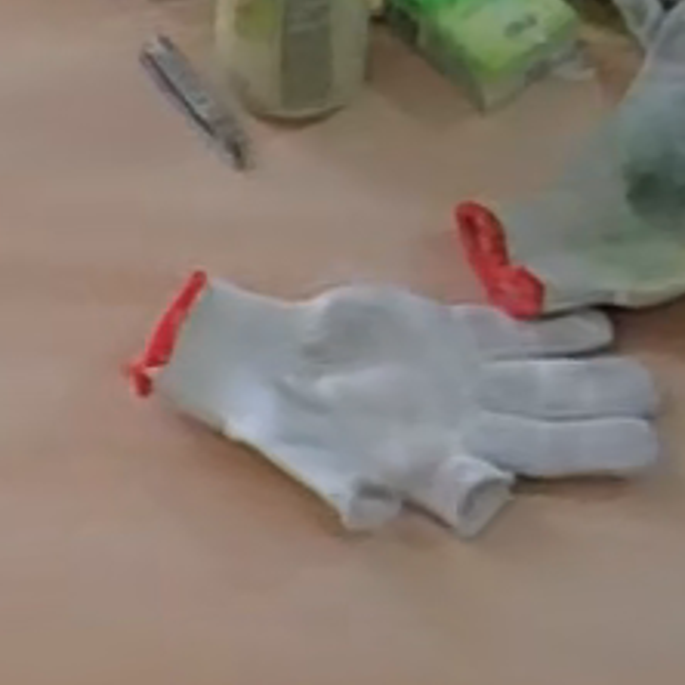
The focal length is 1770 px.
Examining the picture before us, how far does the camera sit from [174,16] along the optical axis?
0.787 meters

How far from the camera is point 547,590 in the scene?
65.4 centimetres

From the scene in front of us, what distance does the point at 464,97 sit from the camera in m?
0.760

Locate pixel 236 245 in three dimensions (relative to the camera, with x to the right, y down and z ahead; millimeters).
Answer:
(-43, -39, 722)

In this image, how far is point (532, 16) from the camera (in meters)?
0.769

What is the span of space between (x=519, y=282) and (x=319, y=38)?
0.128 meters

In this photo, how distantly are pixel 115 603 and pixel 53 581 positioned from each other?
2.5 cm

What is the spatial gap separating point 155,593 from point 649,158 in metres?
0.273

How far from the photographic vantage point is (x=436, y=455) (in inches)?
26.01

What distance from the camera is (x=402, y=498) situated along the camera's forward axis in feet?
2.151

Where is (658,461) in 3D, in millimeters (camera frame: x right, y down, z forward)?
(119, 45, 670)

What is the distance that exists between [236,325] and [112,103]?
151 mm

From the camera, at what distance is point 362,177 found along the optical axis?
742 mm

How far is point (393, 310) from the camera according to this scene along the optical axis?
69.4 centimetres

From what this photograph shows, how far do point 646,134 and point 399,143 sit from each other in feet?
0.332

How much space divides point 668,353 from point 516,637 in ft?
0.436

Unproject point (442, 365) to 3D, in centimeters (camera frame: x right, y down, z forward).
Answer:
(3.9, 0.9, 68.7)

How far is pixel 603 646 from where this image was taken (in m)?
0.645
